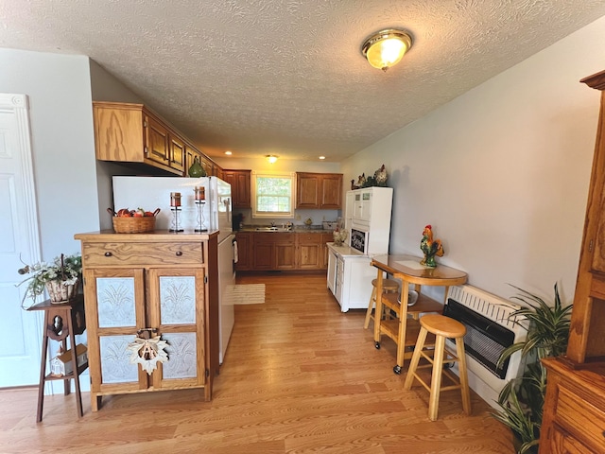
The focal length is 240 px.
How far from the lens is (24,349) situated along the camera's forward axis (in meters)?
1.83

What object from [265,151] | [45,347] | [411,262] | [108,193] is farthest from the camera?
[265,151]

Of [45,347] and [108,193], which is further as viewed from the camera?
[108,193]

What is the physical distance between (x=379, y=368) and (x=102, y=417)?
6.99 ft

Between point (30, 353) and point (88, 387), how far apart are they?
0.49 m

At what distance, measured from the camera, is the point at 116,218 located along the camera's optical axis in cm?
162

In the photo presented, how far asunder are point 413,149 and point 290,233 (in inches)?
111

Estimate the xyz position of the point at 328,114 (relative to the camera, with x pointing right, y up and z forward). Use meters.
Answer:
(0.29, 1.25, 2.71)

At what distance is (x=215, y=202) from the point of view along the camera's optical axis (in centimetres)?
202

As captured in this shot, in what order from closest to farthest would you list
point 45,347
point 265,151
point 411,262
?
point 45,347 < point 411,262 < point 265,151

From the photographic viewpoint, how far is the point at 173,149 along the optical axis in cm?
251

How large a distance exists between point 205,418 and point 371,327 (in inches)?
78.0

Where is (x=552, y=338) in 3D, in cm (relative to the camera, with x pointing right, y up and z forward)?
(130, -58, 126)

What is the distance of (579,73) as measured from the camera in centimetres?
136

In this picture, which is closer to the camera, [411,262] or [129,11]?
[129,11]

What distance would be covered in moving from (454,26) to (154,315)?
100 inches

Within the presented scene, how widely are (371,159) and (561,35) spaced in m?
2.68

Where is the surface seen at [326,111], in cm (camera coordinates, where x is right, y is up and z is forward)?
(26, 124, 261)

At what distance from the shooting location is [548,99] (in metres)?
1.50

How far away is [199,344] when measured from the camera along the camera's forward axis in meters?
1.75

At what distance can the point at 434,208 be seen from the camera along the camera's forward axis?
2525 millimetres

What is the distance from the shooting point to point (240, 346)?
98.3 inches

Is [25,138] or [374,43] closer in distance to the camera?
[374,43]
